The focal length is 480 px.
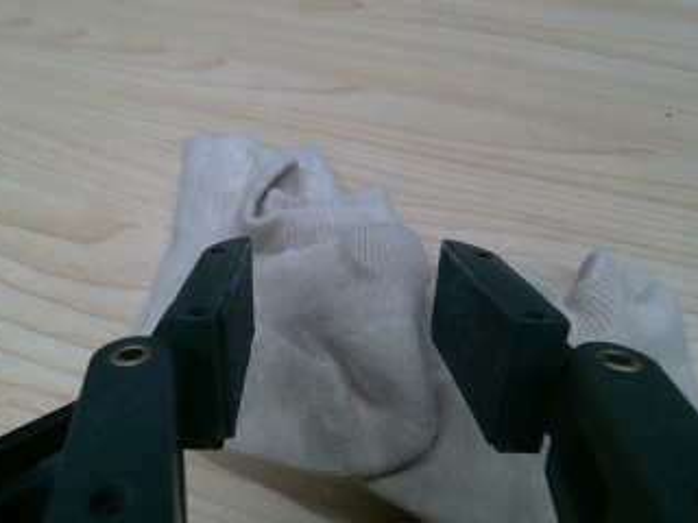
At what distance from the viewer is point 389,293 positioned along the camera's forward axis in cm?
10.5

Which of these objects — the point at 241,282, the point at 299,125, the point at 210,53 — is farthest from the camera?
the point at 210,53

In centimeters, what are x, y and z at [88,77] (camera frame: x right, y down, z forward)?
(-12.1, -8.6, 20.9)

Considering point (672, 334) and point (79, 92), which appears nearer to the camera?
point (672, 334)

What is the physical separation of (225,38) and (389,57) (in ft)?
0.262

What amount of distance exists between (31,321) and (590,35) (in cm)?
25.5

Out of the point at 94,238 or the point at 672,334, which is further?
the point at 94,238

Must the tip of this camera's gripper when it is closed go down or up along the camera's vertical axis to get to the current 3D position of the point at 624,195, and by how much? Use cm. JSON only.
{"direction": "up", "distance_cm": 3.0}

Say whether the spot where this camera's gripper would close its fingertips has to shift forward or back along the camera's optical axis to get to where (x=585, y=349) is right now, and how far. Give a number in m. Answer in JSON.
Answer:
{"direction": "back", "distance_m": 0.040}

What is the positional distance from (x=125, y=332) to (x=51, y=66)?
0.514ft

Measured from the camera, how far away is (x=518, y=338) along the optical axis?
0.073 m

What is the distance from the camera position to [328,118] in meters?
0.193

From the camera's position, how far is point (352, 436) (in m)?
0.105

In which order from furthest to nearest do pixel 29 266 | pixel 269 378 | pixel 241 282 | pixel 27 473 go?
pixel 29 266 > pixel 269 378 > pixel 241 282 > pixel 27 473

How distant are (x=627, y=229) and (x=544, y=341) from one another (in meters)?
0.112

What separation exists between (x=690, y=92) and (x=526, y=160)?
0.080 meters

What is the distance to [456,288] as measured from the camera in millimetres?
92

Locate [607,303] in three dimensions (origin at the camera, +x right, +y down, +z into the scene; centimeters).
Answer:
(6.5, 1.1, 12.6)

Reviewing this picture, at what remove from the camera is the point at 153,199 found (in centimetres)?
16.9

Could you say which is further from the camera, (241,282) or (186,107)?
(186,107)

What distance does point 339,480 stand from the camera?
11.9cm

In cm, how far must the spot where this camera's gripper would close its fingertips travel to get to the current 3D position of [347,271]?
0.5

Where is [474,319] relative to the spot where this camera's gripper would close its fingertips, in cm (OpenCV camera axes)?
(2.3, 0.4, -2.8)

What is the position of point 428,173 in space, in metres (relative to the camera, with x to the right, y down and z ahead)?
(0.029, -0.032, 0.177)

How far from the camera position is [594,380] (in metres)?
0.066

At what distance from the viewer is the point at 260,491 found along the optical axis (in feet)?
0.384

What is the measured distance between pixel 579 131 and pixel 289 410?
15.4 centimetres
